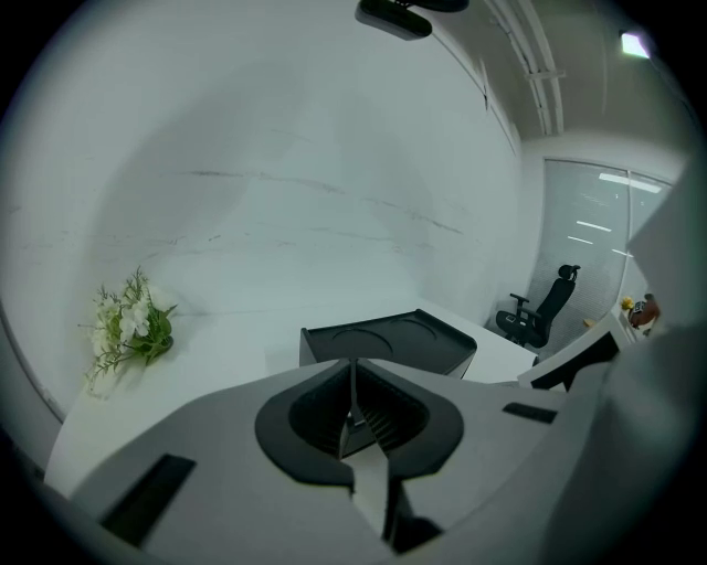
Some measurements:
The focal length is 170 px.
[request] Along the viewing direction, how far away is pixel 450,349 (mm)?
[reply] about 213 millimetres
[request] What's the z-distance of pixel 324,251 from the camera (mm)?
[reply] about 397 millimetres
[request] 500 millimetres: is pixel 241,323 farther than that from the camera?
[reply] nope
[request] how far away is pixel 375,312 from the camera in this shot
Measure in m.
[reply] about 0.454 metres
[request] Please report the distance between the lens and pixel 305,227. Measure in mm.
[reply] about 356 millimetres
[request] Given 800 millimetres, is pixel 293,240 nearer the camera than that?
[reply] yep
